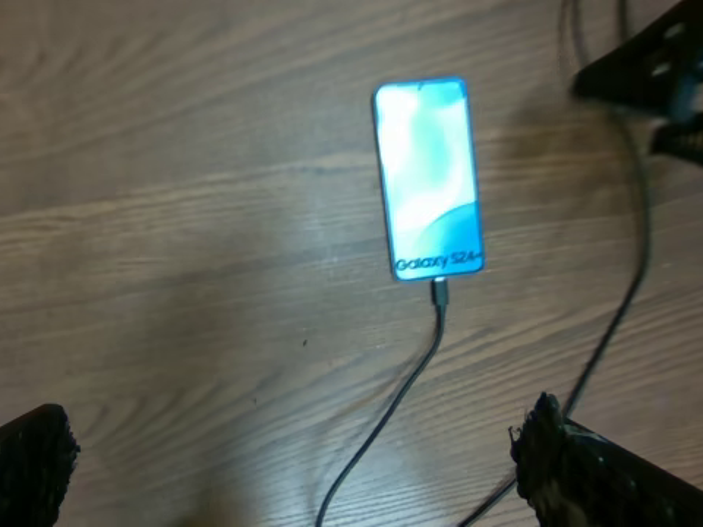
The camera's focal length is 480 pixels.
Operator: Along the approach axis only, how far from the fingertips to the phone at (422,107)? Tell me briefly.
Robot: 12.9 inches forward.
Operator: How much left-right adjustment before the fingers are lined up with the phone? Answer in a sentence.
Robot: It comes to 3.7 inches to the right.
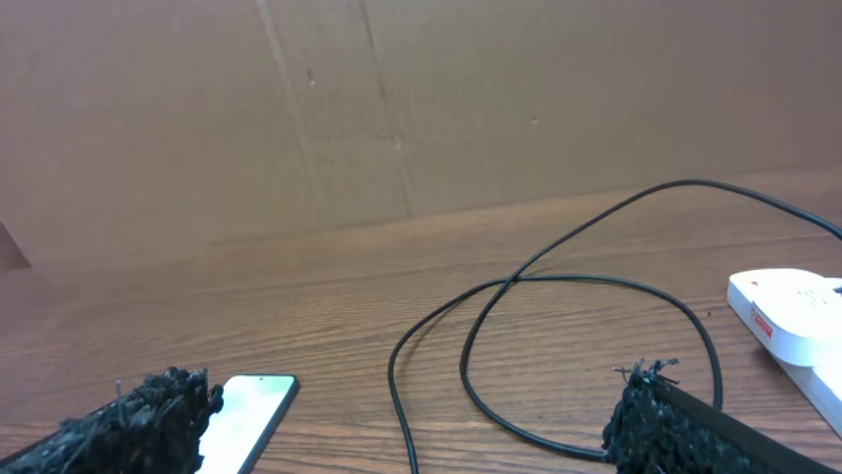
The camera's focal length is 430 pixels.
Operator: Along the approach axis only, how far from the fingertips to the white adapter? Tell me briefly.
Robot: 6.2 inches forward.
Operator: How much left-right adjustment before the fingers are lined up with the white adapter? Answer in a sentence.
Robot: It comes to 9.2 inches to the right.
